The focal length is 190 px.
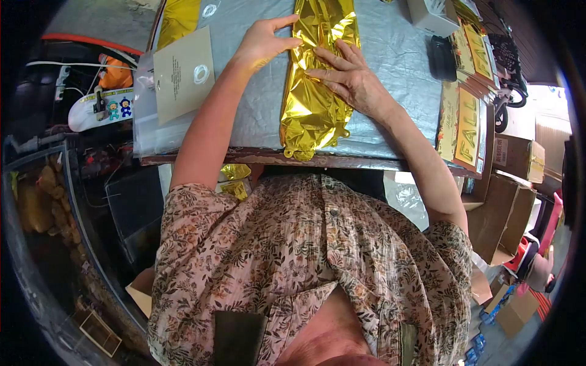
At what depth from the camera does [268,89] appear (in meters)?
0.319

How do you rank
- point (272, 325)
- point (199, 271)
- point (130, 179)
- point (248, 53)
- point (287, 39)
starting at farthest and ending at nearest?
1. point (130, 179)
2. point (287, 39)
3. point (248, 53)
4. point (199, 271)
5. point (272, 325)

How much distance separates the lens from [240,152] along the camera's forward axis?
1.156ft

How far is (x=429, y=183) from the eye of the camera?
0.245 metres

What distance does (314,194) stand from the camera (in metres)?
0.345

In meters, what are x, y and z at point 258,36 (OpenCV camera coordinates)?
(-0.046, -0.218, 0.216)

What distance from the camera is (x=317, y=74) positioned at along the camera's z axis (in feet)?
0.941

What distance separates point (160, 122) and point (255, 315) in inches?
16.95

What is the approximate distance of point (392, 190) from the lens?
3.482 ft

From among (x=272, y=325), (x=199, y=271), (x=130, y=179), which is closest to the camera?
(x=272, y=325)

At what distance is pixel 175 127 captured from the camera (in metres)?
0.354

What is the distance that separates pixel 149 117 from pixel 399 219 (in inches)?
23.08

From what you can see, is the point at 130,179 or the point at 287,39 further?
the point at 130,179

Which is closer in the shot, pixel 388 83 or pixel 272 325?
pixel 272 325

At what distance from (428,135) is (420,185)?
0.402 ft

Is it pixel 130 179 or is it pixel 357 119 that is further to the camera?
pixel 130 179

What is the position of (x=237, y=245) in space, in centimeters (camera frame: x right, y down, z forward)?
(-7.0, 8.7, 24.2)

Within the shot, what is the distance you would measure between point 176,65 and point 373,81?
40.9cm

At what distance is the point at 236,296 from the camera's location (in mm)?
167

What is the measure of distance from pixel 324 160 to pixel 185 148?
0.231 metres

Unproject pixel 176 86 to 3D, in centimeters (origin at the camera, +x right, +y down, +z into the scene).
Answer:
(-24.8, -21.1, 32.0)

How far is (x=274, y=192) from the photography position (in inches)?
14.83

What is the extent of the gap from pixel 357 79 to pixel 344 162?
14.7 centimetres
